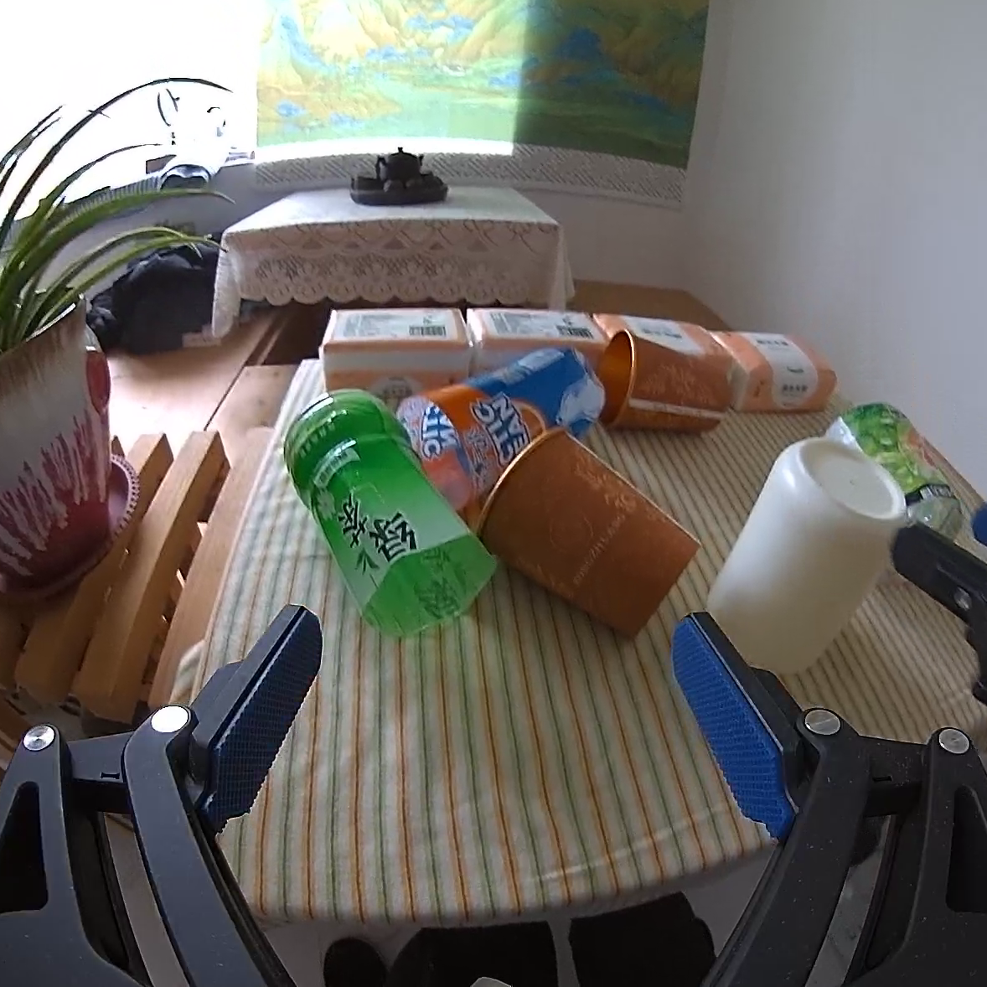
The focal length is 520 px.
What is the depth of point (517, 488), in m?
0.223
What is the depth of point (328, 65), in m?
1.191
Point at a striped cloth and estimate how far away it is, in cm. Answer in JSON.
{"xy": [516, 757], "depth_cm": 18.1}
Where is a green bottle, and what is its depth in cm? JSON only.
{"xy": [413, 565], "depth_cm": 19.4}
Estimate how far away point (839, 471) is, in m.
0.192
